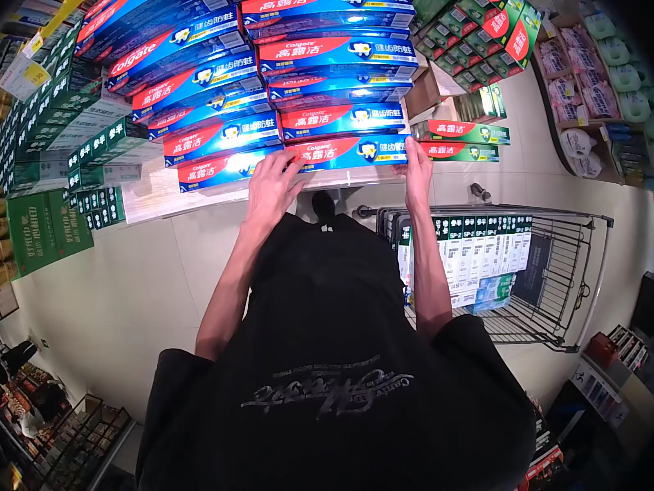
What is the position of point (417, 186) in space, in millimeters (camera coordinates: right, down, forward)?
(161, -105, 418)

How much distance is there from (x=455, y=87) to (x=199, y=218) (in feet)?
4.849

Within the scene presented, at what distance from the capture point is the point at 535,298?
2.437 ft

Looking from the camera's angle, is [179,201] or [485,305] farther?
[485,305]

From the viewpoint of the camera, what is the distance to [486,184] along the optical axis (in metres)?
1.414

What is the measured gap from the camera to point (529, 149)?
131.5cm

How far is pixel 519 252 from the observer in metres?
0.763

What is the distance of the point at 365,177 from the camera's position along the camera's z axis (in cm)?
55.5

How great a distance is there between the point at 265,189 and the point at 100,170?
419mm

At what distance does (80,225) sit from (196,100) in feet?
6.894

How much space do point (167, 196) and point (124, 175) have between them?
5.47 inches

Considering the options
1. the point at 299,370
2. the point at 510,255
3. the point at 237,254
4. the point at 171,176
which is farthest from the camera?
the point at 510,255

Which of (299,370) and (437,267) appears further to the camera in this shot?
(437,267)

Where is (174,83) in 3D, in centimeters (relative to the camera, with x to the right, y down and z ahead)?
(-24.0, -26.8, 28.9)

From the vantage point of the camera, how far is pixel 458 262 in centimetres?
71.7

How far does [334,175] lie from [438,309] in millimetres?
355

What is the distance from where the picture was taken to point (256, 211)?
16.13 inches

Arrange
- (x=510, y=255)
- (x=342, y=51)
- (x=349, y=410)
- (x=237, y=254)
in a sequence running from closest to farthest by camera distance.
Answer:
(x=349, y=410)
(x=342, y=51)
(x=237, y=254)
(x=510, y=255)

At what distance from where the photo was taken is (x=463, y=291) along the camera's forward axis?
79.8cm

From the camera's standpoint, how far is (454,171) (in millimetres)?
1373

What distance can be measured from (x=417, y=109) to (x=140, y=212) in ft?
2.552

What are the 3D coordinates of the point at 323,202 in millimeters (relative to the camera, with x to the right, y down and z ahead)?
(-18, -239, 1403)
